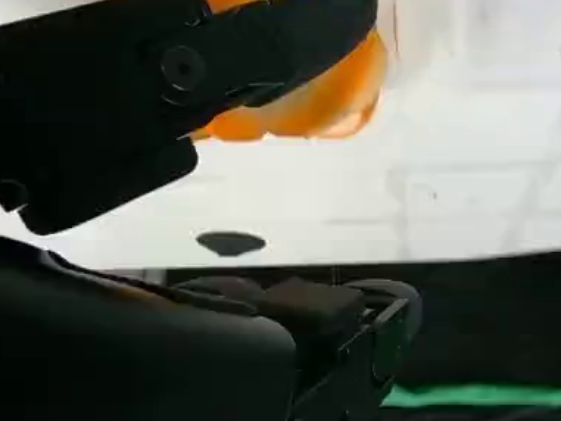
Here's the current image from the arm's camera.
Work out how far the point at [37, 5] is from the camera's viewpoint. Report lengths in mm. 212 millimeters
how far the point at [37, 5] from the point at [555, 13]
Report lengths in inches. 7.4 inches
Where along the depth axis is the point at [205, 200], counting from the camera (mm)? 396 millimeters
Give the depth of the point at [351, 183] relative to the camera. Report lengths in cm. 35.8 centimeters
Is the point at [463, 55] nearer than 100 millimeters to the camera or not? no
